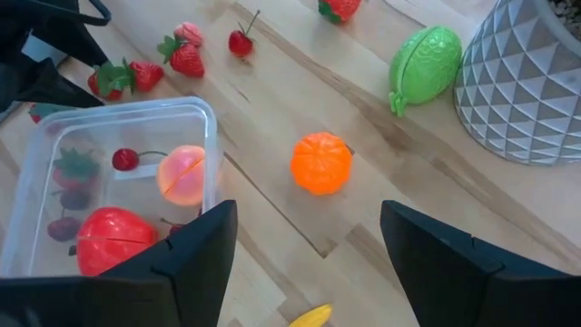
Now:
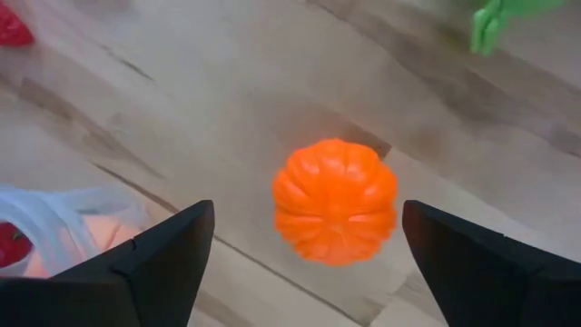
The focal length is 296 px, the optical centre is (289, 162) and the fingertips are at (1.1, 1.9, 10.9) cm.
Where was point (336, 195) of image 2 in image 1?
[321, 147]
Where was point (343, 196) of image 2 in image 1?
[324, 148]
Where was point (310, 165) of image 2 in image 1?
[313, 138]
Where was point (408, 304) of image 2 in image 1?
[351, 246]
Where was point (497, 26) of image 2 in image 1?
[400, 102]
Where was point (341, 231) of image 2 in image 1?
[320, 161]
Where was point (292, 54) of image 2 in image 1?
[316, 102]
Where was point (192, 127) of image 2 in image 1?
[261, 125]
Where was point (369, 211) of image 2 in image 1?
[335, 157]
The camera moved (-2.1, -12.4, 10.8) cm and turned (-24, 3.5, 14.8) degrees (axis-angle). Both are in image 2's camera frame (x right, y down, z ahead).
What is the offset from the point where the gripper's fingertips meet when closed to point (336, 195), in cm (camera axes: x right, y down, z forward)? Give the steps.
Match in image 1: (321, 147)
Lens distortion: small
Corrected for the turn = (321, 147) rotated by (24, -3.5, -14.8) degrees = (283, 7)
Parallax in y = 7 - 195 = -188 px
Pixels from centre = 7 - 162 = -155 px
Depth = (focal length × move down - pixels from centre × move ahead) / parallax = (296 × (-12.4) - (-155) × 10.8) / (-188) = (-3670.4 - (-1674)) / (-188) = -1996.4 / (-188) = 10.6 cm
Right of the camera = (x - centre x) × depth / focal length = (336 - 289) × 10.6 / 296 = 1.7 cm
Down from the camera = (y - centre y) × depth / focal length = (195 - 162) × 10.6 / 296 = 1.2 cm
Offset = (right, down, depth) - fingertips = (1.7, 1.2, 10.6) - (1.1, 1.9, 10.9) = (0.6, -0.7, -0.3) cm
Between the fingers? yes
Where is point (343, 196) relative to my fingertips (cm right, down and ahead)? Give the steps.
Match in image 1: (324, 148)
Lens distortion: small
Corrected for the turn = (324, 148) rotated by (24, -3.5, -14.8) degrees = (286, 7)
Parallax in y = 7 - 196 = -189 px
Pixels from centre = 7 - 162 = -155 px
Depth = (focal length × move down - pixels from centre × move ahead) / parallax = (296 × (-12.4) - (-155) × 10.8) / (-189) = (-3670.4 - (-1674)) / (-189) = -1996.4 / (-189) = 10.6 cm
Right of the camera = (x - centre x) × depth / focal length = (343 - 289) × 10.6 / 296 = 1.9 cm
Down from the camera = (y - centre y) × depth / focal length = (196 - 162) × 10.6 / 296 = 1.2 cm
Offset = (right, down, depth) - fingertips = (1.9, 1.2, 10.6) - (1.1, 1.9, 10.9) = (0.8, -0.7, -0.3) cm
Between the fingers? yes
